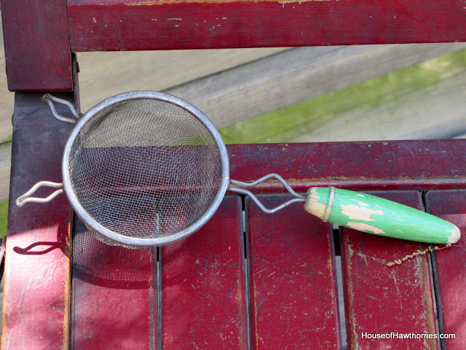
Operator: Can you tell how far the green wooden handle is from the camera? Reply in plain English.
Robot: 49 cm.
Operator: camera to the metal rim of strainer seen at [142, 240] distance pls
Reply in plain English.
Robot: 48 cm from the camera.
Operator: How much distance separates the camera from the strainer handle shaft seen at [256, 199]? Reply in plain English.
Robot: Close to 49 cm.
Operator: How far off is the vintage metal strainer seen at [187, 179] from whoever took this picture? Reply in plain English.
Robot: That's 53 cm.
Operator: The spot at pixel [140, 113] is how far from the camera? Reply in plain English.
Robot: That's 54 cm.
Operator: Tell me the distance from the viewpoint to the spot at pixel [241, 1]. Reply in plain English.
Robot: It's 52 cm away.
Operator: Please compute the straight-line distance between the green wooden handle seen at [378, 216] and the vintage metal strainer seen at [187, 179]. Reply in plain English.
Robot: About 12 cm apart.
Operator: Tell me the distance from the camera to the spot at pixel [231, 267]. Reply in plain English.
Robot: Somewhere near 51 cm.
